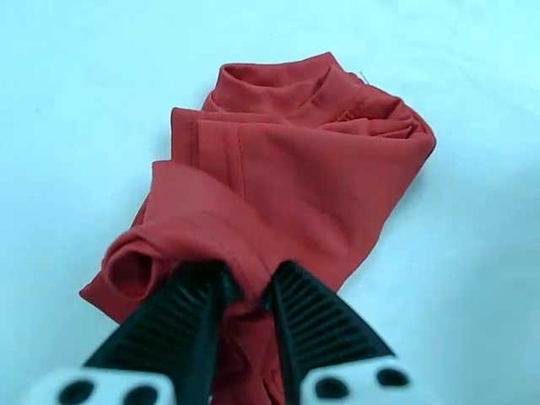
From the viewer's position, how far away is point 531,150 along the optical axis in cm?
18.2

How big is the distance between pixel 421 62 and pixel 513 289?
121mm

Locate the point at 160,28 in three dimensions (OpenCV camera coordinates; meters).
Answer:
(-0.055, -0.088, 0.194)

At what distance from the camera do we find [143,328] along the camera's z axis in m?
0.091

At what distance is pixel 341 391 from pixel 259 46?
0.163m

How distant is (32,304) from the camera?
224mm

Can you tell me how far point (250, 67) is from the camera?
176mm

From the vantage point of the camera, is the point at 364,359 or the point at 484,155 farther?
the point at 484,155

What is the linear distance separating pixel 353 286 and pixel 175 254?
0.115 m

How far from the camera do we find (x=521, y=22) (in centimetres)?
17.5

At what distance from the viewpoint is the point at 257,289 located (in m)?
0.120

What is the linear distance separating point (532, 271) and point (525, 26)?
0.117 metres

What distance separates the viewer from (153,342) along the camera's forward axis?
8.8cm

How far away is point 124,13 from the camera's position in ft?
0.642

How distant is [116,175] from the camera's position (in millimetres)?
207

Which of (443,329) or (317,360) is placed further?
(443,329)

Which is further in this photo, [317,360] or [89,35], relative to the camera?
[89,35]

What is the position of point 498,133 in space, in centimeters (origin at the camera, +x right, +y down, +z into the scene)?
(10.9, -3.3, 18.2)

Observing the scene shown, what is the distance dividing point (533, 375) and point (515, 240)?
0.072 m

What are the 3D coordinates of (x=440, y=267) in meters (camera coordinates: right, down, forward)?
(0.086, 0.033, 0.193)

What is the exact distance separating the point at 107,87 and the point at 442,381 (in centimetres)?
23.4
